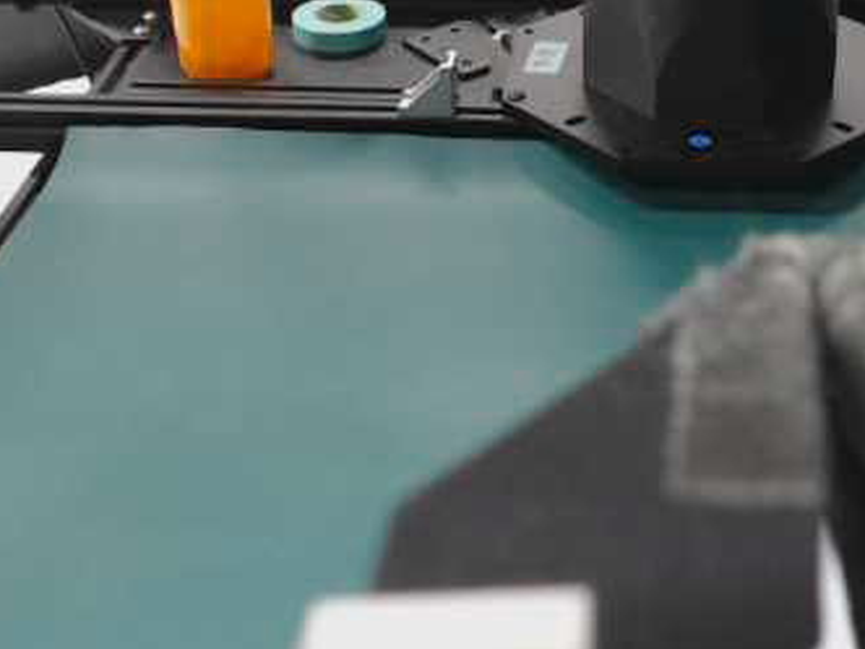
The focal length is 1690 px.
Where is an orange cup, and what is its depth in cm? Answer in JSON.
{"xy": [220, 9], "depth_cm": 85.6}
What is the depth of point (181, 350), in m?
0.665
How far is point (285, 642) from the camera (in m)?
0.531
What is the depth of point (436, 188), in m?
0.783
